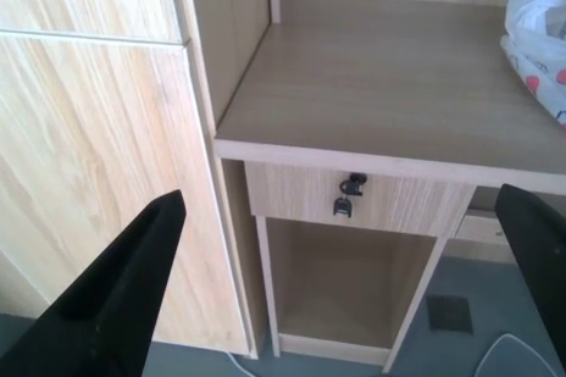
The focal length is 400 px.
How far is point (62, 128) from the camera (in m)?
0.468
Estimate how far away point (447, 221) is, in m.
0.519
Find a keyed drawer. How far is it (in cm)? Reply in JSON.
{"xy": [405, 205], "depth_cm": 50.7}
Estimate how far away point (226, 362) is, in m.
0.947
